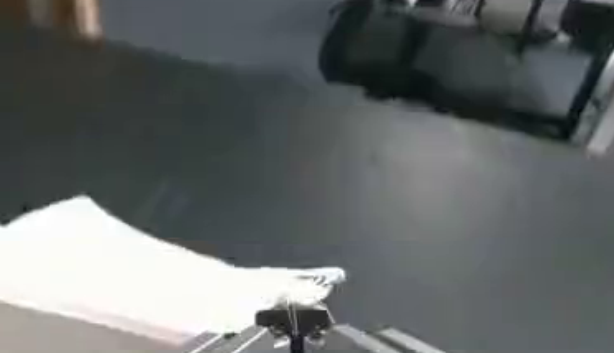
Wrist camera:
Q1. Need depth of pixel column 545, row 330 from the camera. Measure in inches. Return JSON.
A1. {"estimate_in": 13}

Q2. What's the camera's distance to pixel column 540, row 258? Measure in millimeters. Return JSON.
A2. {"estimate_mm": 374}

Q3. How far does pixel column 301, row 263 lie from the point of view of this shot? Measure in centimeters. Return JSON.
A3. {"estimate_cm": 33}

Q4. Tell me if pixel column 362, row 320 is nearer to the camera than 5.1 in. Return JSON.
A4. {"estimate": false}

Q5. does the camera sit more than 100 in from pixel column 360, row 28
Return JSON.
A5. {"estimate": false}

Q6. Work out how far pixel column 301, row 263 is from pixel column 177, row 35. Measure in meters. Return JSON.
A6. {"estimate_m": 2.61}

